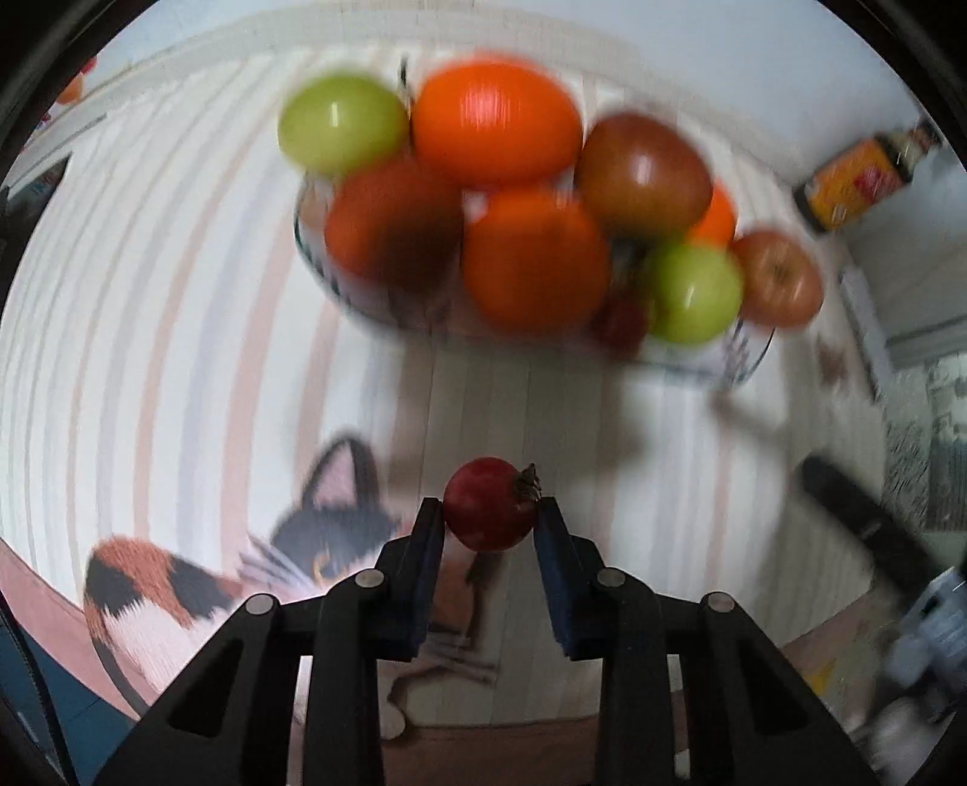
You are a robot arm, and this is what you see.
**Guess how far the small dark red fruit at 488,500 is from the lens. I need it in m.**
0.118 m

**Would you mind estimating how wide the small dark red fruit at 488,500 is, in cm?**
3.2 cm

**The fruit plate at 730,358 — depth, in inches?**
7.3 in

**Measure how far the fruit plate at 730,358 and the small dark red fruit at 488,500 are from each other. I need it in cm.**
17.0 cm

